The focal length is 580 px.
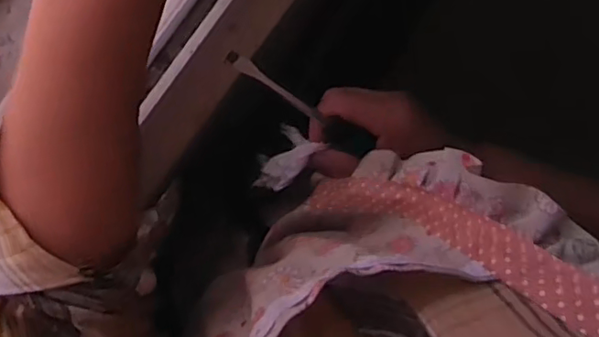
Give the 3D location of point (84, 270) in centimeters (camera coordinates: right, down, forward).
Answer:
(-9.9, 4.7, 26.9)

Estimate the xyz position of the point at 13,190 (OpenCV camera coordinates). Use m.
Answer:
(-0.130, 0.010, 0.266)

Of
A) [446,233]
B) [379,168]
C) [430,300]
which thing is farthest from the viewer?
[379,168]

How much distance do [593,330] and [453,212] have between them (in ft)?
0.31

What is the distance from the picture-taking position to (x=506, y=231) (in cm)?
30.3

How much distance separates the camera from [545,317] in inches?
10.48

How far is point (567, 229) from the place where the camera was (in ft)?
0.97

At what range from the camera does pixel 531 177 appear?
44.1cm

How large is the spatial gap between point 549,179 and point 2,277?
0.37 metres

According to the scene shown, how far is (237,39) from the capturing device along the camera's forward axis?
1.430ft

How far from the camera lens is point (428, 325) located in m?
0.28

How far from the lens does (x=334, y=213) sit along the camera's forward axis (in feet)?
1.24

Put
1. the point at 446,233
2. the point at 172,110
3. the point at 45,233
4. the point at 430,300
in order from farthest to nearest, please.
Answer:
1. the point at 172,110
2. the point at 446,233
3. the point at 430,300
4. the point at 45,233

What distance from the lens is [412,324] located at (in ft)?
0.92

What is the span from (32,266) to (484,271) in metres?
0.22

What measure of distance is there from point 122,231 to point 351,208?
145 millimetres

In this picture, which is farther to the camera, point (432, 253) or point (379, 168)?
point (379, 168)

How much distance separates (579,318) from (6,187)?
10.44 inches

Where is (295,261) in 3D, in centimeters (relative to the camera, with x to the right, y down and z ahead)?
(-0.2, 5.0, 31.5)

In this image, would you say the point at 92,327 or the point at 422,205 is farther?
the point at 422,205

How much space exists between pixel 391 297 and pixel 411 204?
0.212ft

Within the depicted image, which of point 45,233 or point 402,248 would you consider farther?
point 402,248

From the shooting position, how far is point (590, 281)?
0.27 m
